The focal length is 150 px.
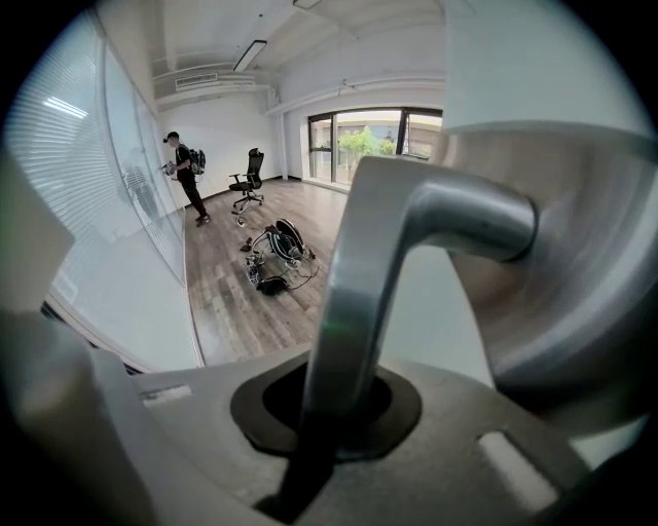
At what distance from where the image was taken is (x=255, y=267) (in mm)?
1399

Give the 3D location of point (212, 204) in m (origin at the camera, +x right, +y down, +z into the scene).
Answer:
(-2.805, -1.425, 3.050)

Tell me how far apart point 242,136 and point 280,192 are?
2170 mm

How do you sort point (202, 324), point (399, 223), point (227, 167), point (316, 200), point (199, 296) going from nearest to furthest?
point (399, 223)
point (202, 324)
point (199, 296)
point (316, 200)
point (227, 167)

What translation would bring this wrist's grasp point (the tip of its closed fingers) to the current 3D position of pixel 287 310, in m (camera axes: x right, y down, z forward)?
(-0.318, 0.300, 1.027)

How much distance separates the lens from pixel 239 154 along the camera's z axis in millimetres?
3418

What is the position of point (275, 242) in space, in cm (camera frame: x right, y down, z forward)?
(-49.6, -19.5, 135.0)

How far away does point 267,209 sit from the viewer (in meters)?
2.677

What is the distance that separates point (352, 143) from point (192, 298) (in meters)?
3.911

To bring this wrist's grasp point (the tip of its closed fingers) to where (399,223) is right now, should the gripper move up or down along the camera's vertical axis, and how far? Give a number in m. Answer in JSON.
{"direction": "up", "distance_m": 0.069}

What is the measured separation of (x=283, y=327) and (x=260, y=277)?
0.566m

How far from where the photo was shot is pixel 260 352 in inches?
34.58

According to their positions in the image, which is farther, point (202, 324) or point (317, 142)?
point (317, 142)

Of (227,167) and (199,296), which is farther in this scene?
(227,167)

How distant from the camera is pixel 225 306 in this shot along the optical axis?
1.127 meters

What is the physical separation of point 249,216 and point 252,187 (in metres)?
0.679

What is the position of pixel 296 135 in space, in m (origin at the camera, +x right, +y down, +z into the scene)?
(-0.919, -3.575, 3.500)

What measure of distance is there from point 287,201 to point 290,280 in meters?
2.162

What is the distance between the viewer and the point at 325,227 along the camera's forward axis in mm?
2122

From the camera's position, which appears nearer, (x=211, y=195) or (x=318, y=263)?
(x=318, y=263)

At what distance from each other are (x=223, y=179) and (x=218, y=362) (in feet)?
15.119

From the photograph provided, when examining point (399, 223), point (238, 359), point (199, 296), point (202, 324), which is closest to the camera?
point (399, 223)

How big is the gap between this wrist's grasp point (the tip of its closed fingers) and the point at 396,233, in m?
0.089

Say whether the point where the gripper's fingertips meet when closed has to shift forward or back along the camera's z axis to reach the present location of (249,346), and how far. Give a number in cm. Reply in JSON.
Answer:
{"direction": "forward", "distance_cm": 79.7}

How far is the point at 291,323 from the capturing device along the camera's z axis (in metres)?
1.059

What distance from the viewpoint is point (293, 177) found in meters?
4.490

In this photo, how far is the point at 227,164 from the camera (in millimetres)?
3367
